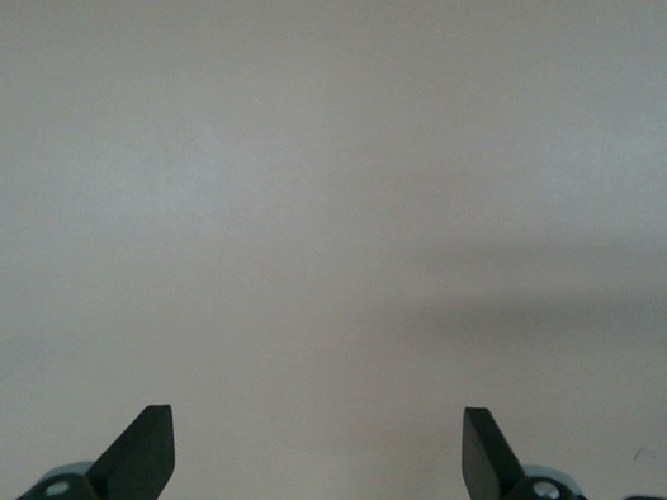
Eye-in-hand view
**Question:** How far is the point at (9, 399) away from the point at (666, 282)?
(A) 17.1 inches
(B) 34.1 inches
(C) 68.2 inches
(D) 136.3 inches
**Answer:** B

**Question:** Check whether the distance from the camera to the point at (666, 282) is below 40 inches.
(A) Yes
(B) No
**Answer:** A

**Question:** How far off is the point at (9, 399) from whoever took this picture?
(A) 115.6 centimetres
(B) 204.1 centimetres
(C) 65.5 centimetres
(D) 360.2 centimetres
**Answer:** C

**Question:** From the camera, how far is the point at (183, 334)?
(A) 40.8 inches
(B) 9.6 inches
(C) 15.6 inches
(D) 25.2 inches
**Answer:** D

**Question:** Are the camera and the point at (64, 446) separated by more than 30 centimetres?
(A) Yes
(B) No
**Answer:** A

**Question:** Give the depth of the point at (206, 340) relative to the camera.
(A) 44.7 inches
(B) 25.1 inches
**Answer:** B

